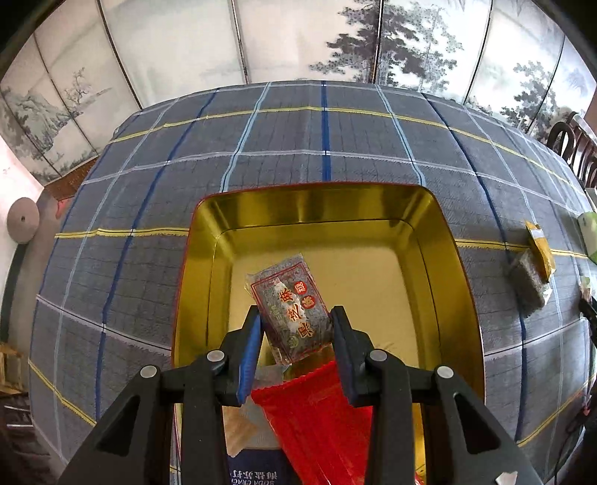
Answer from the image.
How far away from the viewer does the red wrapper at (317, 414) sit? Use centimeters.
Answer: About 9 cm
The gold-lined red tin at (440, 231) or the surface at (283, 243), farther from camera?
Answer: The surface at (283, 243)
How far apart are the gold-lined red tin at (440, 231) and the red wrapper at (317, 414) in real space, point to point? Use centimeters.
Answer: About 14 cm
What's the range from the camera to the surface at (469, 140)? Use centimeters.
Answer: About 26 cm
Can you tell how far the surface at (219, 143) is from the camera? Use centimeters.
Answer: About 26 cm
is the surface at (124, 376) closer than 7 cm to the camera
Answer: No
